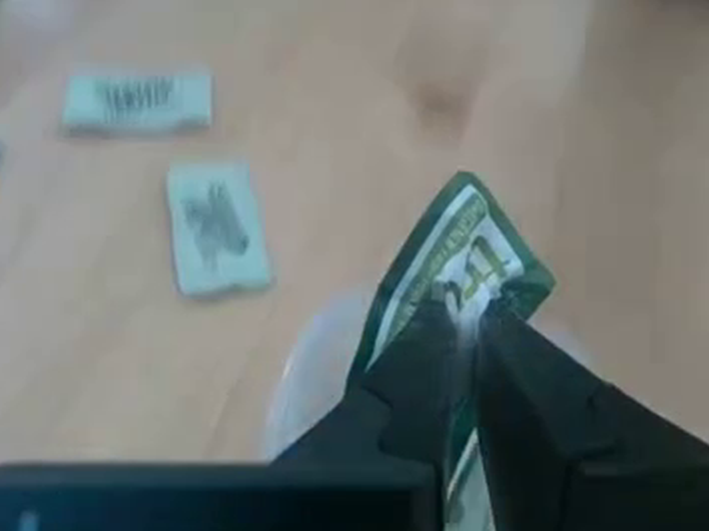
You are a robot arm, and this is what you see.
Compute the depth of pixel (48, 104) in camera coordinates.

That's 28 cm.

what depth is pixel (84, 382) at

About 22 cm from the camera.

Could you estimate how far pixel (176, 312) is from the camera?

23 cm.

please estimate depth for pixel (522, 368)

Roughly 8 cm from the viewpoint.

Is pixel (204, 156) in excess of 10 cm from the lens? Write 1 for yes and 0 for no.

1

